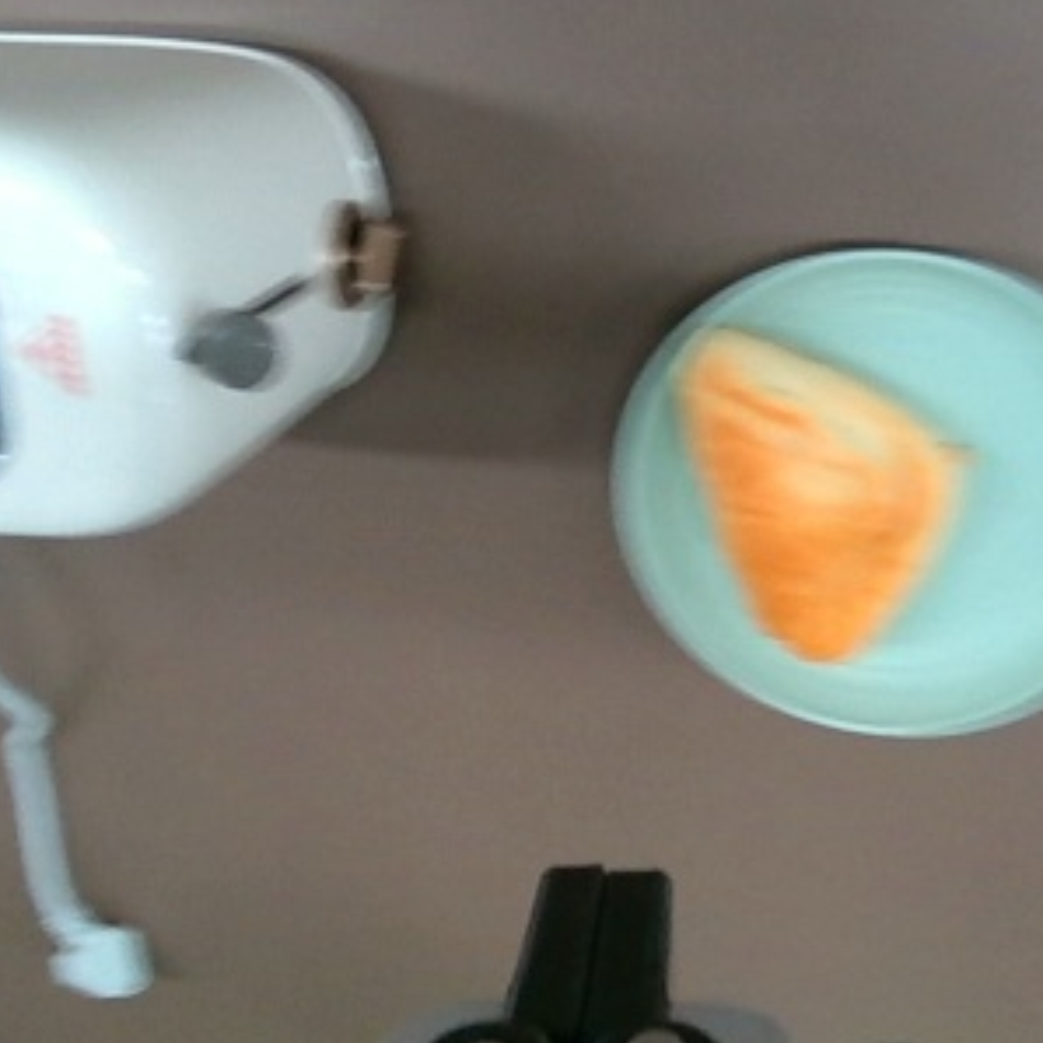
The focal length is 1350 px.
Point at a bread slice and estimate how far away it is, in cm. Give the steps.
Position in the image: (831, 484)
Opposite edges: (682, 404), (918, 581)
Size in the image = sqrt((918 - 682)^2 + (581 - 404)^2) = 295 px
Actual size ≈ 11.2 cm
Distance = focal length * actual size / size in the image = 1350 * 11.2 / 295 = 51.3 cm
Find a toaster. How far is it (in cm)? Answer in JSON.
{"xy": [162, 222], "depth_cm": 37.9}
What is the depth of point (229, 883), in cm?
67.4
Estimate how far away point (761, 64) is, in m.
0.468
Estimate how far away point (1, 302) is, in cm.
37.6
